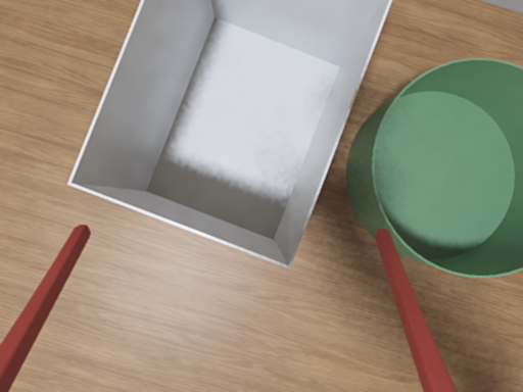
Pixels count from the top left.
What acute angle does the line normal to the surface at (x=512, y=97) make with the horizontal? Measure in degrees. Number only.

1

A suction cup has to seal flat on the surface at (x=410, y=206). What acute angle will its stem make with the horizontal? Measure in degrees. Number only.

90

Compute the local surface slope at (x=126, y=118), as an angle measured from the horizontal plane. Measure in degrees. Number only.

90

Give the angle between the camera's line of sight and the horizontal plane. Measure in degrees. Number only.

88

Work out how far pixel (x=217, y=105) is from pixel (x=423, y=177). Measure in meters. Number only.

0.281

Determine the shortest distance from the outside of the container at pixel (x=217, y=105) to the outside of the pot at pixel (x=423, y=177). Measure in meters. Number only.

0.048

